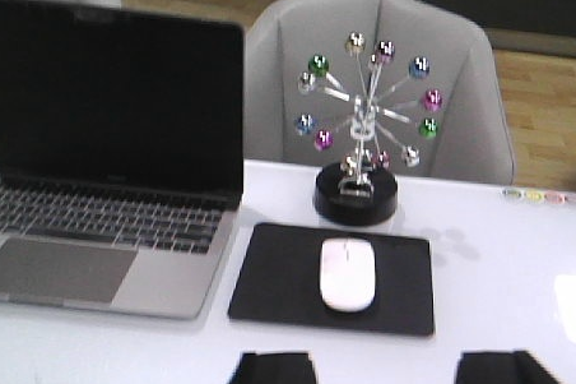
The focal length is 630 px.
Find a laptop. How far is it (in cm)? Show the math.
Location: (103, 207)
Edges: (84, 308), (113, 8)
Size in pixels = √((113 − 84)² + (308 − 8)²) = 301 px
Physical size ≈ 31.4 cm
Depth = focal length × physical size ÷ size in pixels = 630 × 31.4 ÷ 301 = 65.7 cm
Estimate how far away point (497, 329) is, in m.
0.64
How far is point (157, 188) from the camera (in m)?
0.76
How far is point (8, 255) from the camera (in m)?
0.65
